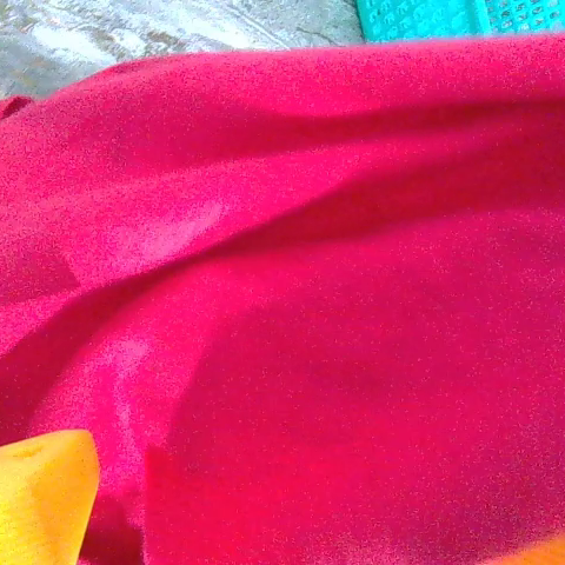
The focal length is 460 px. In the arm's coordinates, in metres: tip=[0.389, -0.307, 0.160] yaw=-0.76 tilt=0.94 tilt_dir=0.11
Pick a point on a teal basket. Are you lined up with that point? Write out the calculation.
Teal basket: pixel (389, 20)
Spot straight below the gripper: (205, 444)
Error right in the image ≈ 0.197 m
Error up in the image ≈ 0.288 m
Image right, in the arm's axes = (cos(yaw), sin(yaw)) = (cos(-0.76), sin(-0.76)) = (0.725, -0.689)
Image up, in the arm's axes = (-sin(yaw), cos(yaw)) = (0.689, 0.725)
Move = error right * image right + error up * image up = 0.197 * (0.725, -0.689) + 0.288 * (0.689, 0.725) = (0.341, 0.073) m
New position = tip + move = (0.389, -0.307) + (0.341, 0.073) = (0.730, -0.234) m
Length of the move = sqrt(0.341^2 + 0.073^2) = 0.349 m
Lined up (within 0.02 m)? 0.349 >= 0.02, so no
